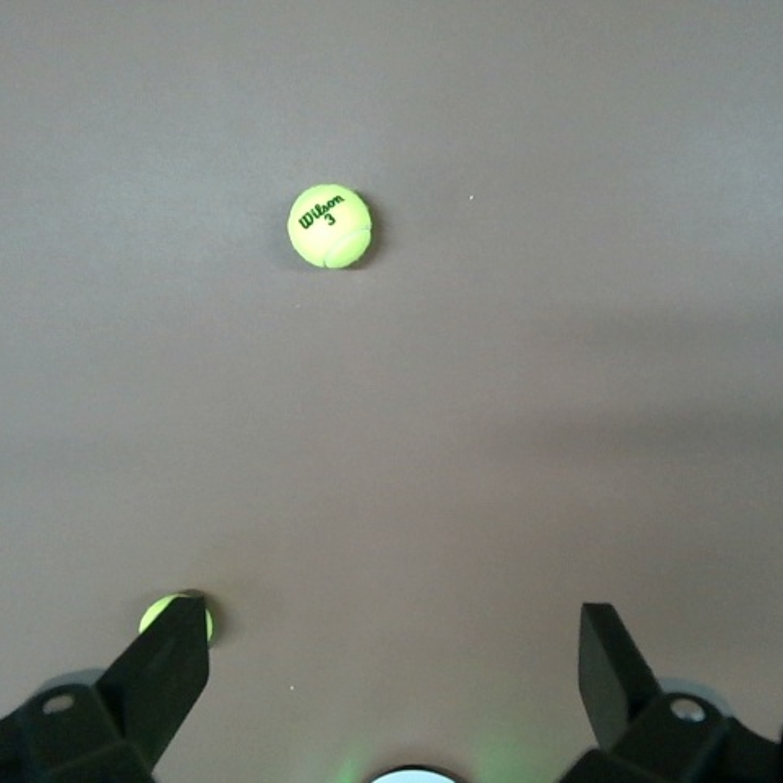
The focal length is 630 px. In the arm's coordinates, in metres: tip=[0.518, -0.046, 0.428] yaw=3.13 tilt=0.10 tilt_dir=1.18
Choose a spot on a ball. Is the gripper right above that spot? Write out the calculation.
Ball: pixel (328, 221)
Going straight down, the gripper lands at: (440, 380)
Gap right in the image ~ -0.084 m
Gap up in the image ~ 0.140 m
Image right, in the arm's axes = (cos(yaw), sin(yaw)) = (cos(3.13), sin(3.13)) = (-1.000, 0.012)
Image up, in the arm's axes = (-sin(yaw), cos(yaw)) = (-0.012, -1.000)
Move = gap right * image right + gap up * image up = -0.084 * (-1.000, 0.012) + 0.140 * (-0.012, -1.000) = (0.082, -0.141) m
Goal = tip + move = (0.518, -0.046) + (0.082, -0.141) = (0.600, -0.187) m
Distance to move = sqrt(0.082**2 + (-0.141)**2) = 0.163 m
Lined up (within 0.02 m)? 0.163 >= 0.02, so no
